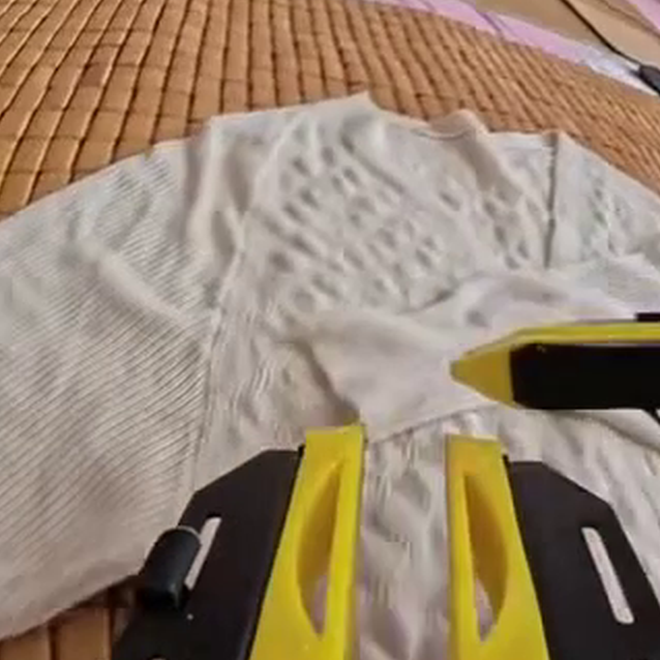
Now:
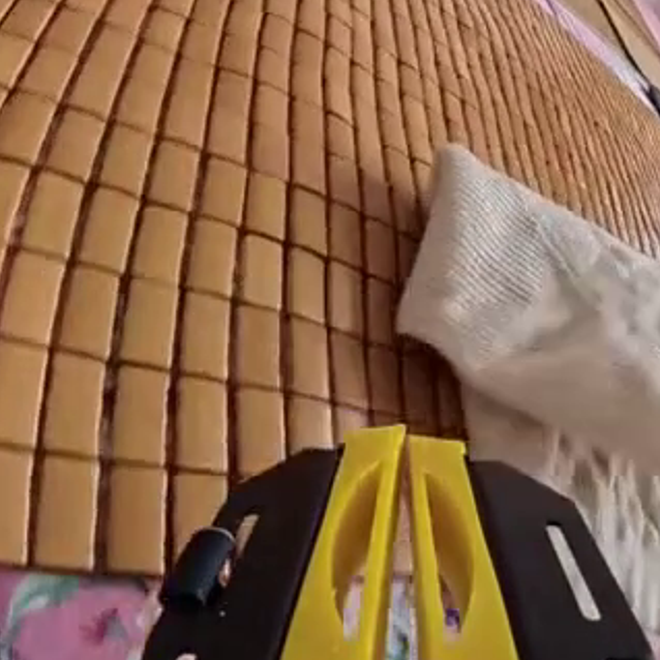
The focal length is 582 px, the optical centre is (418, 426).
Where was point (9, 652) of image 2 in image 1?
out of view
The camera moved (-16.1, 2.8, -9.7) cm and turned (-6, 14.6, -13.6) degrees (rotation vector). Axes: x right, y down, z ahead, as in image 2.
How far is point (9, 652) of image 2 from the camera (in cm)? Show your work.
Match in image 1: out of view, so can't triangulate
Estimated depth ≈ 17.3 cm
